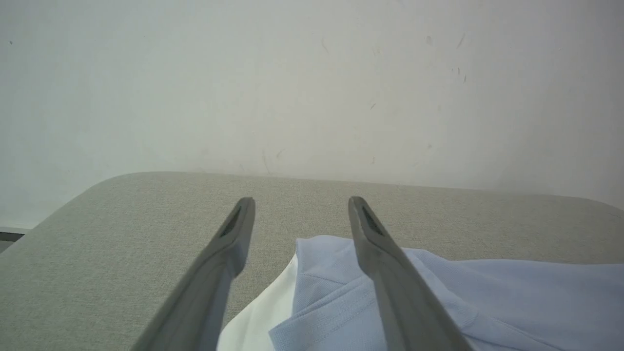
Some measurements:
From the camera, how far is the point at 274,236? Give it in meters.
0.296
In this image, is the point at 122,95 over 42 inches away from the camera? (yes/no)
no
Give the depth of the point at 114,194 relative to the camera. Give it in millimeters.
372
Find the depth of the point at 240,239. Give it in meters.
0.079
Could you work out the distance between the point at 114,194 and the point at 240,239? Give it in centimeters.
40.8
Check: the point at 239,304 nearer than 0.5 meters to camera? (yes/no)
yes
